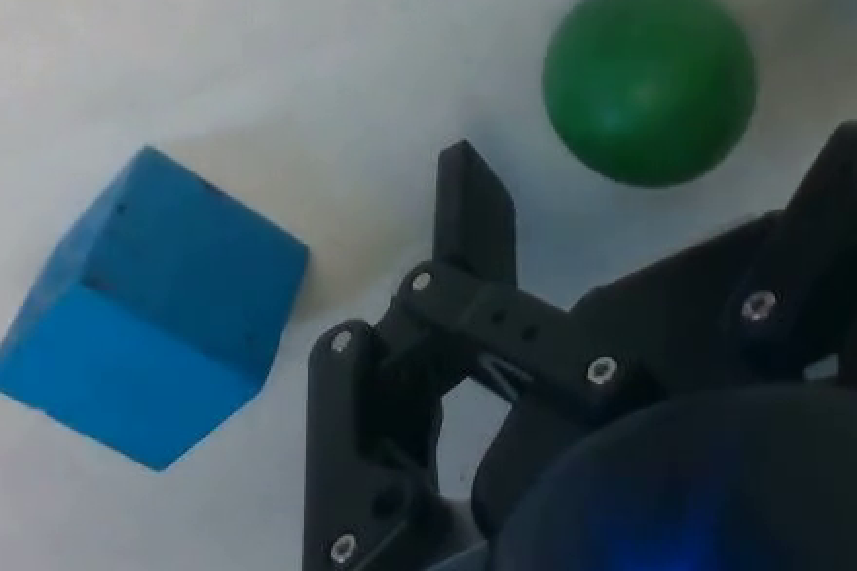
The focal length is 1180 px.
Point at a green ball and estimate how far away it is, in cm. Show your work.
Position in the image: (649, 71)
Opposite edges: (575, 7), (723, 156)
Apparent span = sqrt((723 - 575)^2 + (156 - 7)^2) = 210 px
Actual span: about 4.2 cm
Depth = focal length * actual span / apparent span = 1180 * 4.2 / 210 = 23.6 cm
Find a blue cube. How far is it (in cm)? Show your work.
Position in the image: (147, 328)
Opposite edges: (91, 435), (227, 197)
Apparent span = sqrt((227 - 91)^2 + (435 - 197)^2) = 274 px
Actual span: about 6.6 cm
Depth = focal length * actual span / apparent span = 1180 * 6.6 / 274 = 28.4 cm
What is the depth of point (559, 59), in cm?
23.7
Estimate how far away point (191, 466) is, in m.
0.38
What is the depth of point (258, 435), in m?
0.37
